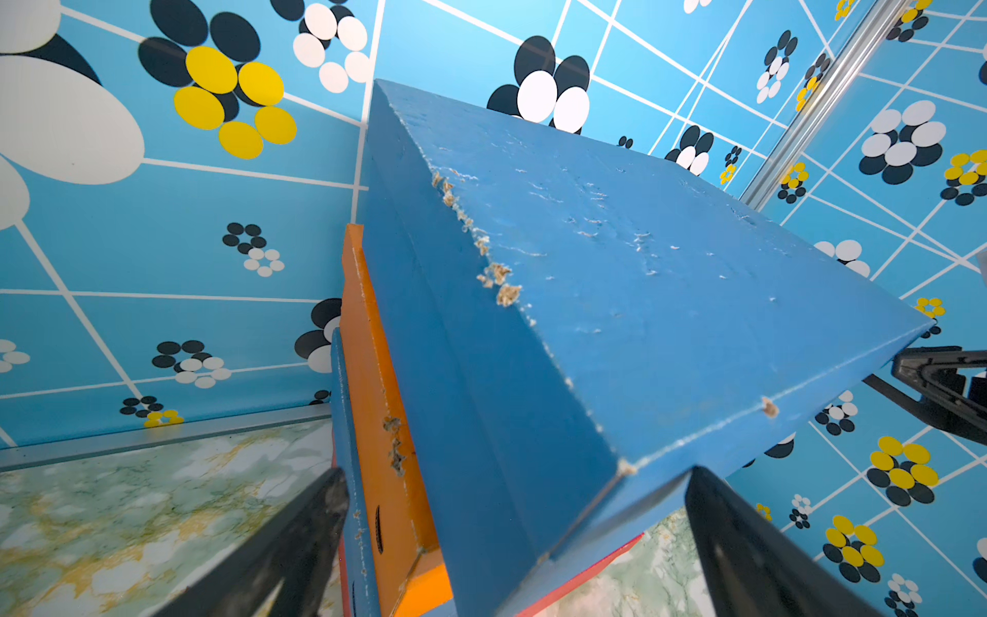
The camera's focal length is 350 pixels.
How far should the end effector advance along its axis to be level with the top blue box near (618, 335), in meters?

That'd be 0.029 meters.

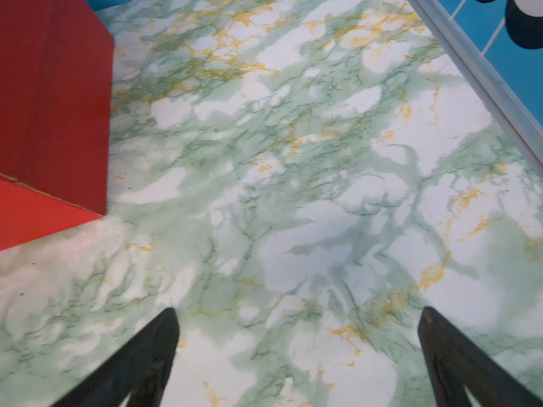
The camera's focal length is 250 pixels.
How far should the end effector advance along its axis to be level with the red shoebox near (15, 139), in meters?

That'd be 0.092 meters.

